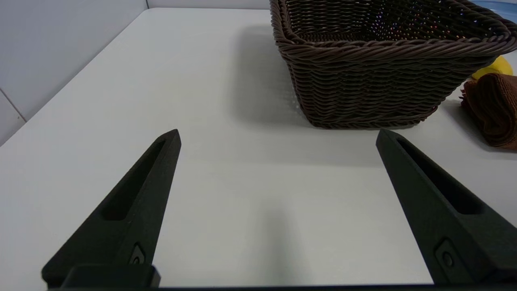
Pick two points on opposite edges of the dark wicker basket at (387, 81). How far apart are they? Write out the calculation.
Actual size: about 16.2 cm
Opposite edges: (286, 64), (488, 64)
Apparent size = 488 - 286 = 202 px
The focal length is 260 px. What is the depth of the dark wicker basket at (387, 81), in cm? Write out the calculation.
Depth = focal length * actual size / apparent size = 260 * 16.2 / 202 = 20.9 cm
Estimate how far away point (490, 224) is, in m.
0.070
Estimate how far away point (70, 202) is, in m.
0.212
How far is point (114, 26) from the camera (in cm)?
46.1
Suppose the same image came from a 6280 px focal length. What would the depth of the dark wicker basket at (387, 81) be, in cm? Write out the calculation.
Depth = focal length * actual size / apparent size = 6280 * 16.2 / 202 = 503.6 cm
